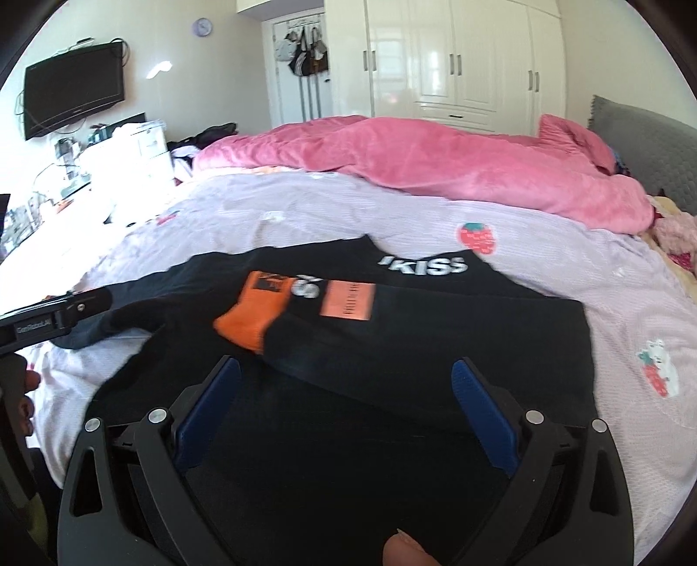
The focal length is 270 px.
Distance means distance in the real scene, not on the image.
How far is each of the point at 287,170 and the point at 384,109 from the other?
207.2 centimetres

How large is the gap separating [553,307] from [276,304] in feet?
0.903

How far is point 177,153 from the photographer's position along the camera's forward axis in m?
1.357

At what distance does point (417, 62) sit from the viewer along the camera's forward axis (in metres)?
1.735

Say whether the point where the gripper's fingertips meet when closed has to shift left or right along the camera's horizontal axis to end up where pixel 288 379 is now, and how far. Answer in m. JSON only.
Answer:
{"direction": "left", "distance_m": 0.044}

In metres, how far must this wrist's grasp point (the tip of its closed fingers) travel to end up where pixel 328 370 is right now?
0.063

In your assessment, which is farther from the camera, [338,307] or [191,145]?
[191,145]

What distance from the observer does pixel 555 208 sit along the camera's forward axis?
36.7cm

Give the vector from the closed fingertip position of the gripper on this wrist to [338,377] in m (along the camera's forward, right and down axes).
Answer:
(0.052, -0.007, 0.027)

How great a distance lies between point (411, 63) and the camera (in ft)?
5.776

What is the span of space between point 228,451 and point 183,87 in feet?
8.542

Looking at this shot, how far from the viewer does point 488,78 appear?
64.44 inches

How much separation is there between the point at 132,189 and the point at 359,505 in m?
1.711

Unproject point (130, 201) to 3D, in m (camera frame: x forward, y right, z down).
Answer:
(1.092, -1.226, -0.484)

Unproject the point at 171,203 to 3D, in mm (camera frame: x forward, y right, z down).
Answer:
(597, -482, -229)

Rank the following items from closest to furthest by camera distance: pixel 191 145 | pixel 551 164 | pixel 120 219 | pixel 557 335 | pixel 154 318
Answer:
pixel 557 335, pixel 154 318, pixel 551 164, pixel 120 219, pixel 191 145

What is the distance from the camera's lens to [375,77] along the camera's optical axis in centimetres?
192.8

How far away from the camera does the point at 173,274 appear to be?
29.7 centimetres

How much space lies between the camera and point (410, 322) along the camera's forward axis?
22.3cm

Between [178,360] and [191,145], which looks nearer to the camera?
[178,360]

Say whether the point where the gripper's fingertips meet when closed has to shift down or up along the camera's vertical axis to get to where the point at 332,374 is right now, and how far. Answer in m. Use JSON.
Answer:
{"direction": "down", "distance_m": 0.026}

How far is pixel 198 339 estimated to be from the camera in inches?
8.18

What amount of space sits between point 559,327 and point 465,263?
0.128 metres

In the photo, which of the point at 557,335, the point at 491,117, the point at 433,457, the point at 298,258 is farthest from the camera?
the point at 491,117

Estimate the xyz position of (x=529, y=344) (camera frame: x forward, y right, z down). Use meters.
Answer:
(0.186, 0.156, 0.050)

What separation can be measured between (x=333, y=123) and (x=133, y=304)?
1409 mm

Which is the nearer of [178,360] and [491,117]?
[178,360]
